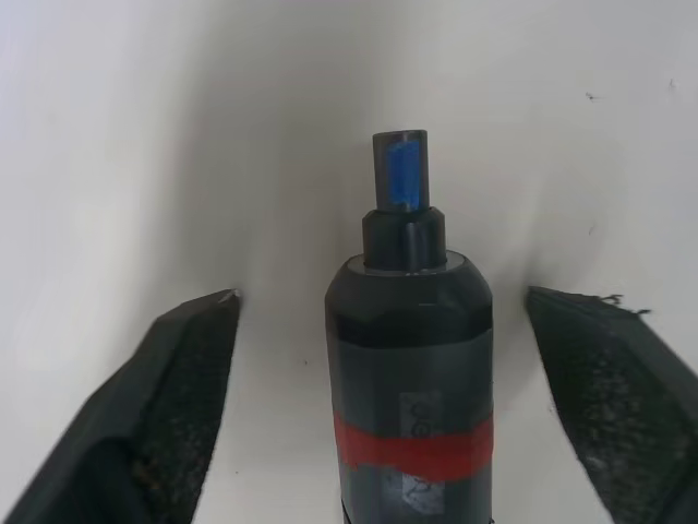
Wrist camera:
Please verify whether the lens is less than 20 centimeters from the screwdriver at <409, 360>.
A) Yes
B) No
A

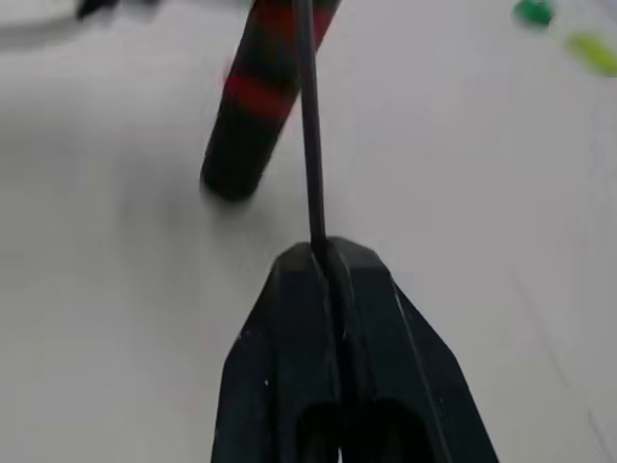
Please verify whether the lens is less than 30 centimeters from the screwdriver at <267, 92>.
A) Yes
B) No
A

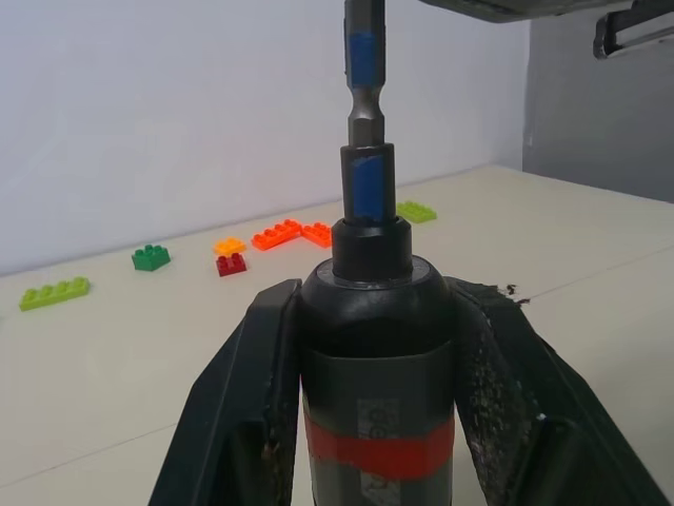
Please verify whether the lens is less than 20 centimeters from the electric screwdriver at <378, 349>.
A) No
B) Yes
B

